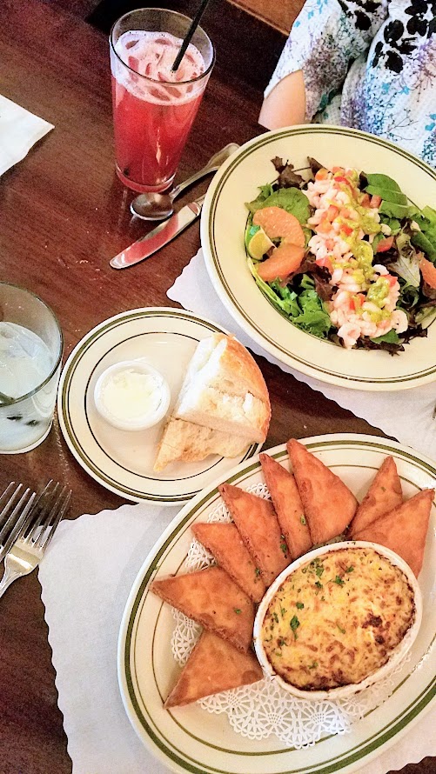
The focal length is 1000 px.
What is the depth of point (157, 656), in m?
0.742
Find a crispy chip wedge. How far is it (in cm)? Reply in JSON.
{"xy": [287, 505], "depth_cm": 80.0}
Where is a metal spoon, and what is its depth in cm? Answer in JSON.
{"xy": [166, 199], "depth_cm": 93.0}
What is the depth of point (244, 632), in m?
0.755
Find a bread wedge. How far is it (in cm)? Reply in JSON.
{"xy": [217, 404], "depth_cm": 81.1}
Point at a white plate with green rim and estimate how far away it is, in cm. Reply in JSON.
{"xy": [137, 446], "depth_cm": 81.4}
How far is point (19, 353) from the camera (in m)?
0.756
